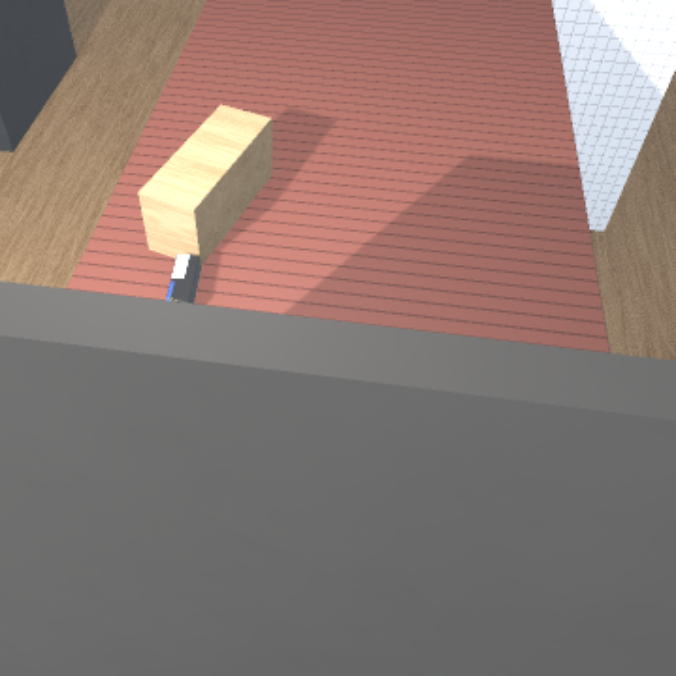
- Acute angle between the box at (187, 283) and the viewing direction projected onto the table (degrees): 2 degrees
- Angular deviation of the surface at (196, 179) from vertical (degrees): 90 degrees
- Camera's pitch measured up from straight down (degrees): 40 degrees
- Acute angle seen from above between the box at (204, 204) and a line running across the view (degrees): 68 degrees
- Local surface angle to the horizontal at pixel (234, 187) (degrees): 90 degrees
